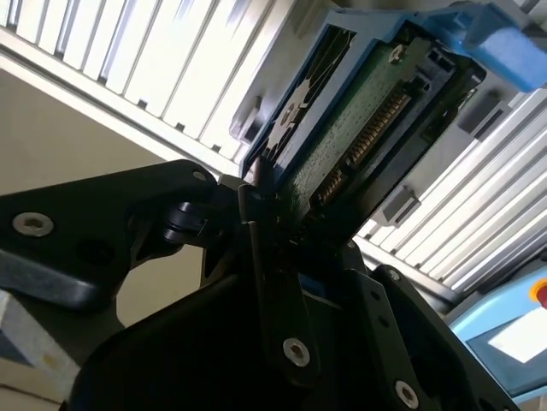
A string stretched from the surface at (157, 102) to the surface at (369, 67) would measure 257 millimetres.
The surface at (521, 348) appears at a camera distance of 422 millimetres.
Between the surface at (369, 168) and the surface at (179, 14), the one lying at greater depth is the surface at (179, 14).
